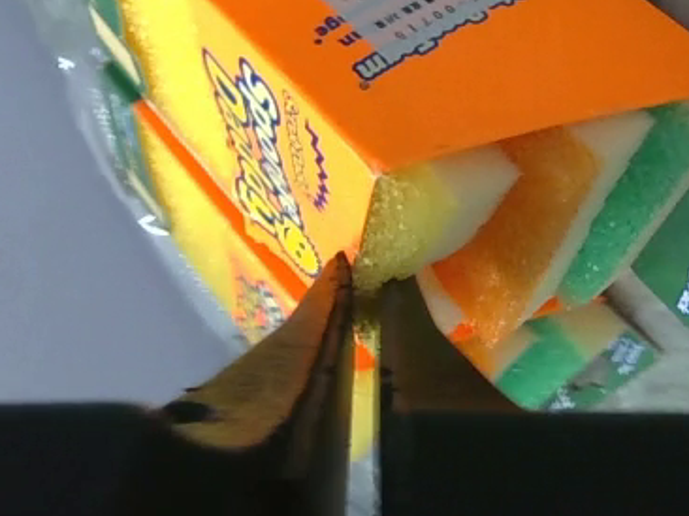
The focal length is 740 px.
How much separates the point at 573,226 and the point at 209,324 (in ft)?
1.871

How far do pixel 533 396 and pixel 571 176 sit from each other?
96 millimetres

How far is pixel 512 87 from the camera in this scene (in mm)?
117

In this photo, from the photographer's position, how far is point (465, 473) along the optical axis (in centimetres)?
3.3

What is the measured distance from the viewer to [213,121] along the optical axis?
0.528 feet

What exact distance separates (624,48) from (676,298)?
0.069 m

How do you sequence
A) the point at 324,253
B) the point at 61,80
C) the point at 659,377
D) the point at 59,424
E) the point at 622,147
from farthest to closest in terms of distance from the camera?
the point at 61,80 > the point at 659,377 > the point at 324,253 > the point at 622,147 > the point at 59,424

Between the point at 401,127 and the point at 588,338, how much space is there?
0.103 meters

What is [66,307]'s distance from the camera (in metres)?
0.633

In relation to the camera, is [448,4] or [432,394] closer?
[432,394]

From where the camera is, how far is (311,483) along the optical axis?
0.076m

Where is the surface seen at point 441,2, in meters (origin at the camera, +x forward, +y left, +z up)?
(0.126, -0.017, 0.045)

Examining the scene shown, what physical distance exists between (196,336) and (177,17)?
0.559 metres

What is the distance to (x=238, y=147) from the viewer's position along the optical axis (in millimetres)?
157

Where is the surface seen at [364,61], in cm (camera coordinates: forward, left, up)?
(12.0, -0.3, 3.2)

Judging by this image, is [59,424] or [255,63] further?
[255,63]

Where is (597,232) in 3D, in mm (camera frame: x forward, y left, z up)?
(139, -49, 5)

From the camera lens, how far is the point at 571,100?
0.379 ft

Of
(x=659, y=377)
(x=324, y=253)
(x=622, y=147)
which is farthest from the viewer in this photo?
(x=659, y=377)

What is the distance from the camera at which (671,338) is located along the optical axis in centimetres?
18.6

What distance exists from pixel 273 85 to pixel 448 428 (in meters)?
0.098

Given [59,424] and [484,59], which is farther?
[484,59]

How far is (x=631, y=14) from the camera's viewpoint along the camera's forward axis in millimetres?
125
